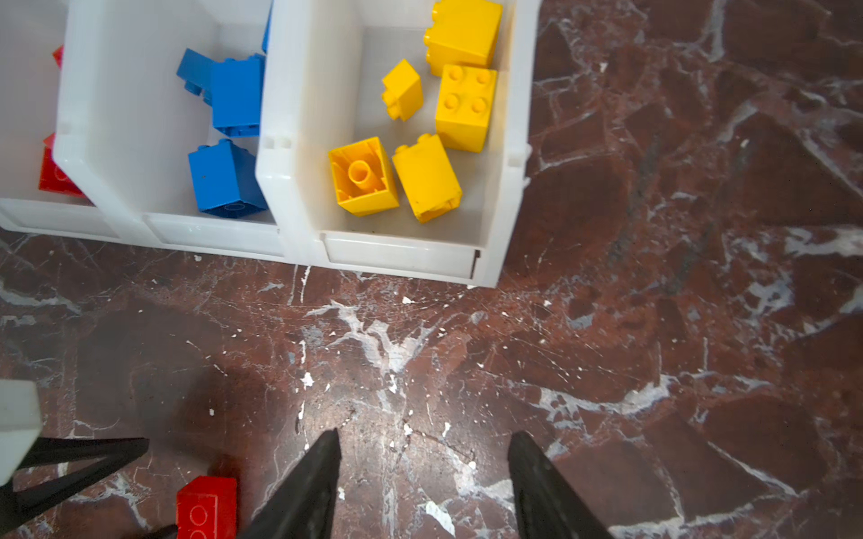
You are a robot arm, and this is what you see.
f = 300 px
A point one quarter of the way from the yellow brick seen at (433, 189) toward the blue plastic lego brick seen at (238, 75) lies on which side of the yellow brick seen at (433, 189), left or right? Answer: left
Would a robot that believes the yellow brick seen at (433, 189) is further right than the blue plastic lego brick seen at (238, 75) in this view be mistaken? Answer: no
